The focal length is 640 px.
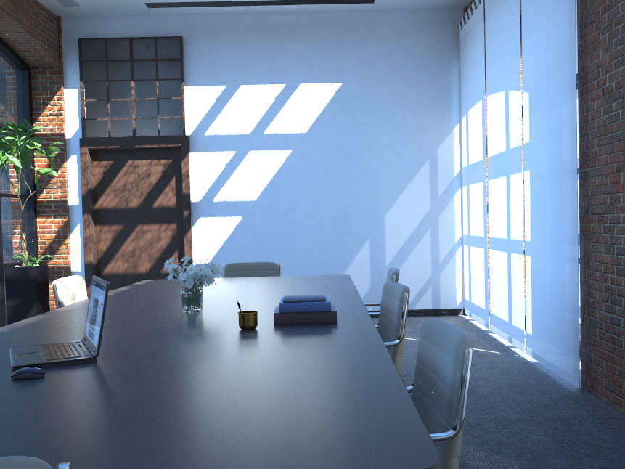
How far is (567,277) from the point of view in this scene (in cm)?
477

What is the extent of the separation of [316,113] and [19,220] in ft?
13.0

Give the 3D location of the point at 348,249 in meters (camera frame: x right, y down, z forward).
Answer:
(0.47, 0.20, 8.44)

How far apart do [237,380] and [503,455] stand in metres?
2.07

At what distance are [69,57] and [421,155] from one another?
15.5 ft

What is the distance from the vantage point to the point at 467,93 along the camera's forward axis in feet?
26.0

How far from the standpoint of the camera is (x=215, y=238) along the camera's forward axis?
27.8 ft

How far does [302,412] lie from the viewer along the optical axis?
5.26 feet

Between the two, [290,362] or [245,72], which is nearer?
[290,362]

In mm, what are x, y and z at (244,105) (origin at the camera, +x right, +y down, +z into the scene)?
(-875, -1673, 8416)

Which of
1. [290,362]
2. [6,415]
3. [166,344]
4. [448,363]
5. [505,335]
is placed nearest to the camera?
[6,415]

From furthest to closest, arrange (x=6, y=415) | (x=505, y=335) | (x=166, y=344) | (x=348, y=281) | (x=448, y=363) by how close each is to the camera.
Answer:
(x=505, y=335) → (x=348, y=281) → (x=166, y=344) → (x=448, y=363) → (x=6, y=415)

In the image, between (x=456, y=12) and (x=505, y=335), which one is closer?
(x=505, y=335)

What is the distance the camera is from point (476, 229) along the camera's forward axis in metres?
7.58

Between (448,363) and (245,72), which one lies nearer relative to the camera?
(448,363)

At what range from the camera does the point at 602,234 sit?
14.1ft

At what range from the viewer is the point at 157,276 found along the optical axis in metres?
8.54

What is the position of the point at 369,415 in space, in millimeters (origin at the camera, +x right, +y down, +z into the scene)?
(138, 442, 1561)

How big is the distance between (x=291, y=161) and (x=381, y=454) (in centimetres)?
728

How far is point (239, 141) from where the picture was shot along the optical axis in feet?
27.7

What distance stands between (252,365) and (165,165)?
672 centimetres

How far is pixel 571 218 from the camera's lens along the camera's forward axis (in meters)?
4.66

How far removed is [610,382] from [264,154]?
17.5 ft
